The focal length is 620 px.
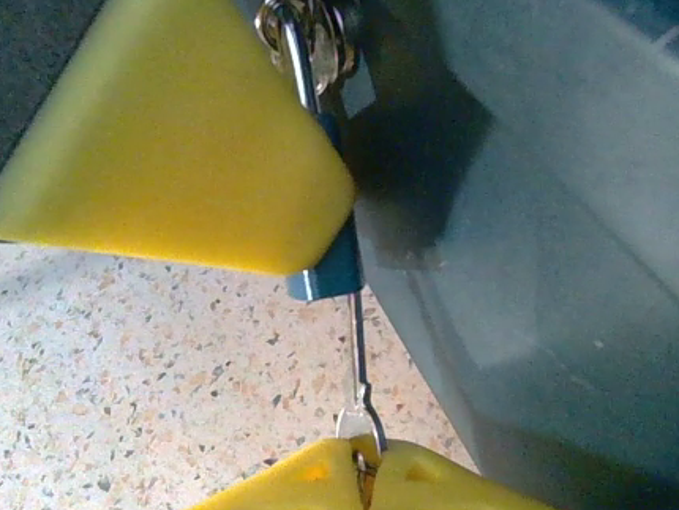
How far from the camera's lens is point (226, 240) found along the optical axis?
2.77 inches

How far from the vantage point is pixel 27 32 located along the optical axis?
0.053 meters

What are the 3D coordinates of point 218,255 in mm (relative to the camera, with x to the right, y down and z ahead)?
(-14, 0, 71)

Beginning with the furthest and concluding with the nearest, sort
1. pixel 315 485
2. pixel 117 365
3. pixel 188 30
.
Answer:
pixel 117 365, pixel 315 485, pixel 188 30

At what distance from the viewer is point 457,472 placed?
79 millimetres

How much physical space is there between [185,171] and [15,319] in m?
0.176

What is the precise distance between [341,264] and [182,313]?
0.377 ft

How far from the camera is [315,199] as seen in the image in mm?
75

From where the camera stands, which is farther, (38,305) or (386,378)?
(38,305)

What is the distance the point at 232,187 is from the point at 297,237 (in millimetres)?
12

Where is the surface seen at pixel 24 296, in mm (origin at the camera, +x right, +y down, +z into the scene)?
(-108, 14, 215)

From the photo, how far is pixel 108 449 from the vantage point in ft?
0.563

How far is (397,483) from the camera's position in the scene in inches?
3.02

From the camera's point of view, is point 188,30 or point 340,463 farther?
point 340,463

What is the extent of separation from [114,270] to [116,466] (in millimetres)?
65

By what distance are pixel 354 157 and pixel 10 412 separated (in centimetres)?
14.9

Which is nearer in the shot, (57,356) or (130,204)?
(130,204)

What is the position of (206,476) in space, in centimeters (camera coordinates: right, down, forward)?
(-3.4, 5.6, 15.7)

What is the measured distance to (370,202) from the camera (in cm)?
10.7

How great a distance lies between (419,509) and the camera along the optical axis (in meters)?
0.071

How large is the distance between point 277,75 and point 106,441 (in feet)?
0.463

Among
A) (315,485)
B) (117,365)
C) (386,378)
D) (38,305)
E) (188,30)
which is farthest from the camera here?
(38,305)

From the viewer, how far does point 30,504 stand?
0.172 m
